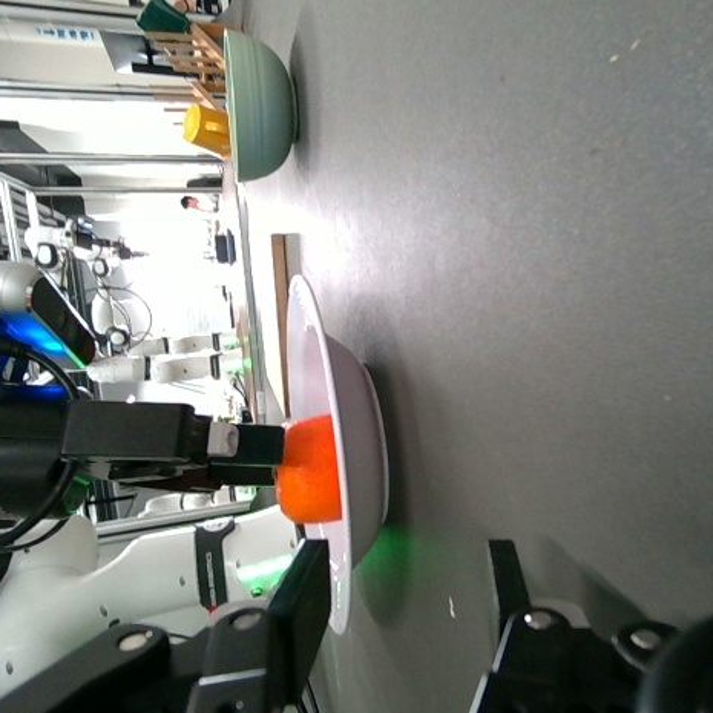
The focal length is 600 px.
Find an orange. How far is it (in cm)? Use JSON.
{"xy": [308, 468], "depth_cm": 33.5}
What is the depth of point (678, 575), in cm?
12.2
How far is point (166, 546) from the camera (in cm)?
82.7
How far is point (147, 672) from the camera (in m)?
0.10
